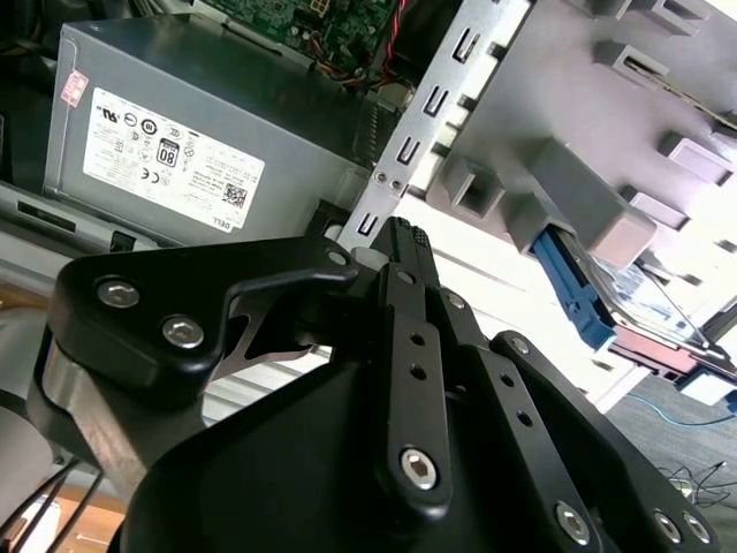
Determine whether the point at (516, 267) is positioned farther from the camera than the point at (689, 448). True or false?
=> False.
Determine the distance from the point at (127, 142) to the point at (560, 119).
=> About 11.5 inches.
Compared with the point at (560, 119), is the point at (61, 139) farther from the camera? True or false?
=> False.
